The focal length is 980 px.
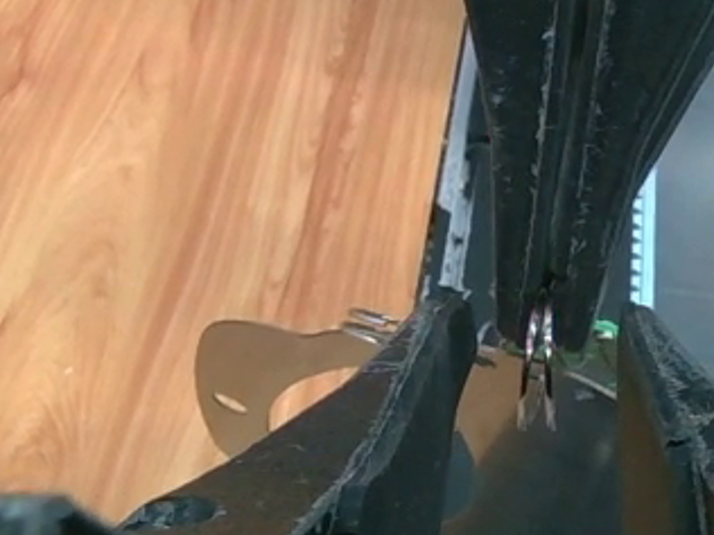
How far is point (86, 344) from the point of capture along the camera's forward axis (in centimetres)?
52.1

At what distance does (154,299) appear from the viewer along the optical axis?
0.534 meters

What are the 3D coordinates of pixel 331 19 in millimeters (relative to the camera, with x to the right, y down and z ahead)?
(-15, -160, 636)

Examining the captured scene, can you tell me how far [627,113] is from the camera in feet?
0.408

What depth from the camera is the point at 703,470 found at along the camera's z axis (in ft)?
0.268

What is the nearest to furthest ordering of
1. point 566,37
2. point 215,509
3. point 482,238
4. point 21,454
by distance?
point 215,509, point 566,37, point 21,454, point 482,238

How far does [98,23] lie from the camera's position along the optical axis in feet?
2.053

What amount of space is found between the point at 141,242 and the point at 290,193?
0.083 meters

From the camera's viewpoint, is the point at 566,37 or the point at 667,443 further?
the point at 566,37

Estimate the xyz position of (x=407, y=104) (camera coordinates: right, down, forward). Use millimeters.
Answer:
(33, -100, 604)

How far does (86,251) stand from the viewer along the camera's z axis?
0.547 meters

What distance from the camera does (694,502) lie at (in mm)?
75

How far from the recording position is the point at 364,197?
1.867ft

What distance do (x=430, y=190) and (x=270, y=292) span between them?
11.1 centimetres

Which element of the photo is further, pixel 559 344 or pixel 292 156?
pixel 292 156

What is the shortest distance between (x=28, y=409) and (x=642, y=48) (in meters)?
0.439

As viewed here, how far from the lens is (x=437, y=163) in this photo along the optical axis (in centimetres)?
58.2

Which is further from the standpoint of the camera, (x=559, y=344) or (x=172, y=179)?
(x=172, y=179)

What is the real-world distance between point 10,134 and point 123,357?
156 millimetres

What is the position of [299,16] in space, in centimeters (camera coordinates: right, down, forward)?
(-3.5, -16.1, 63.6)

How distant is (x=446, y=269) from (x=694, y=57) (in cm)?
42.6

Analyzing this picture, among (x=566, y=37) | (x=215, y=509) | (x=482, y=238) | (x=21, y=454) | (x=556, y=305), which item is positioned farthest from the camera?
(x=482, y=238)
